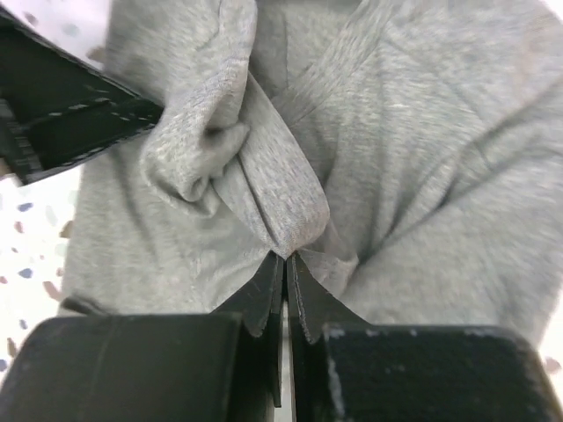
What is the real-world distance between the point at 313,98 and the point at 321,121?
1.3 cm

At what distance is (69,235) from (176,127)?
17.1cm

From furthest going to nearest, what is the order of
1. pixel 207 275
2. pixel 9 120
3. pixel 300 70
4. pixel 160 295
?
pixel 160 295
pixel 207 275
pixel 300 70
pixel 9 120

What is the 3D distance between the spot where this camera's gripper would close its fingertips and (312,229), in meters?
0.018

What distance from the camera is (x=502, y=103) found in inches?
6.19

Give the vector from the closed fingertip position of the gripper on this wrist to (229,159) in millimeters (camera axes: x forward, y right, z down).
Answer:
(17, -27, -45)

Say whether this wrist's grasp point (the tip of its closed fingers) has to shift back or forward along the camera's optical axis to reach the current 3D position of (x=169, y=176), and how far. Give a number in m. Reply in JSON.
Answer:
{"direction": "forward", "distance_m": 0.021}

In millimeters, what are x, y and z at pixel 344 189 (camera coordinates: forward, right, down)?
(197, 32, -15)

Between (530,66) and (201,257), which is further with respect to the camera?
(201,257)

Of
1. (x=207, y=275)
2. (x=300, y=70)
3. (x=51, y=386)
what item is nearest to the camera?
(x=51, y=386)

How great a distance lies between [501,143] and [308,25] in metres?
0.123

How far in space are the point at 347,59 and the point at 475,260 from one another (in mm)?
131

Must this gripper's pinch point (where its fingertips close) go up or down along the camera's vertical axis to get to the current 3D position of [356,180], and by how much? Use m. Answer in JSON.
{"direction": "up", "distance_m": 0.038}

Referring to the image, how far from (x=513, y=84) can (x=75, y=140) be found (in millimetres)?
209

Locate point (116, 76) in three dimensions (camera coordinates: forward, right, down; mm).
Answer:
(217, -109, -88)

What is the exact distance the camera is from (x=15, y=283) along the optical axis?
0.295 meters

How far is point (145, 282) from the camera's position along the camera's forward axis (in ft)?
0.809

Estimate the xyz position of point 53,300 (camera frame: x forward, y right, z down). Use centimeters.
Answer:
(28.6, -19.7, 7.0)

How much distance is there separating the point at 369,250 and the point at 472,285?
0.207 feet

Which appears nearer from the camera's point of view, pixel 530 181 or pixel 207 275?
pixel 530 181

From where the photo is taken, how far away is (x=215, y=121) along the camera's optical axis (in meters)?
0.162

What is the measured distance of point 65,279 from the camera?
0.265 m

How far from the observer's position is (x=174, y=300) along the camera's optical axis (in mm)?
240

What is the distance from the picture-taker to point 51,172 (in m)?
0.160

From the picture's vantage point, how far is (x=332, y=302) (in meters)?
0.089

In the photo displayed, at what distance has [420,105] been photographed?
0.575 ft

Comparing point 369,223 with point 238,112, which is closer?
point 238,112
